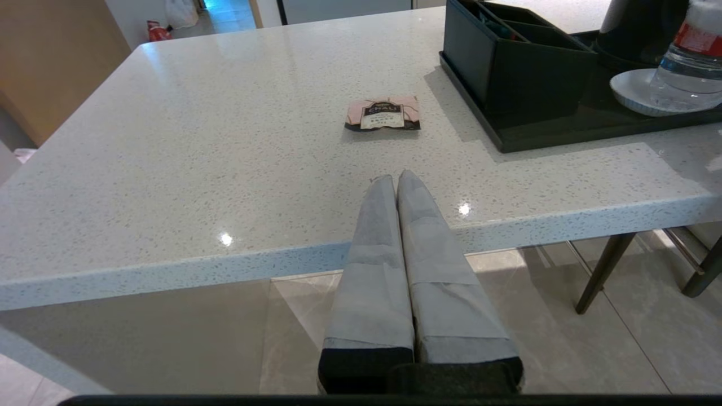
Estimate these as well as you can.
the counter at column 169, row 140–the point at column 444, row 115 distance (centimeters): 34.3
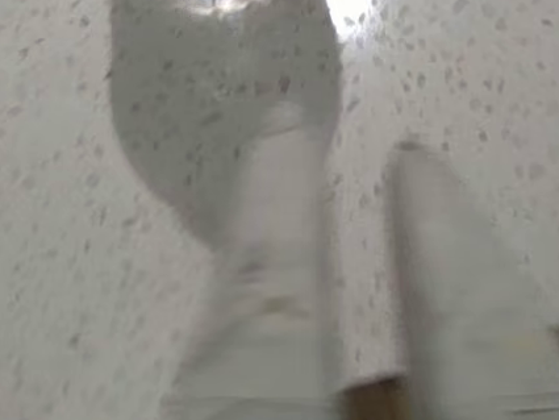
the point at column 63, row 407–the point at column 350, row 325 distance (centimeters): 8.1
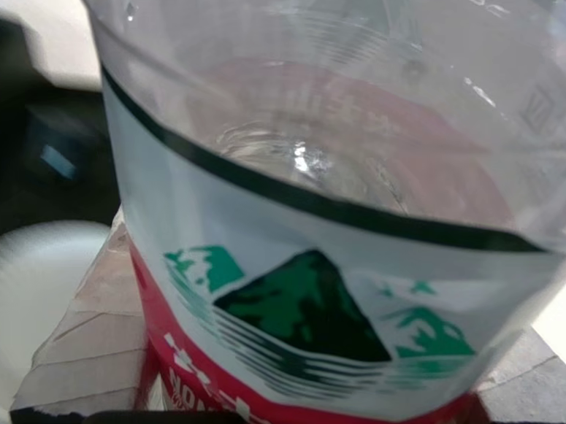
the point at column 48, row 52–the point at column 20, row 150 distance (centimeters): 16.0
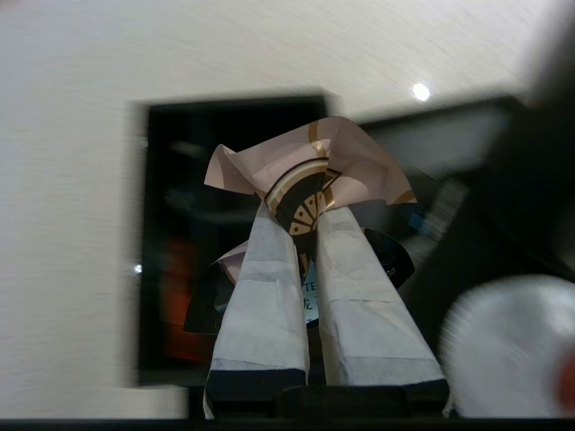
the point at column 503, row 282–the crumpled pink tea sachet at column 300, row 164 distance (centimeters): 19.6
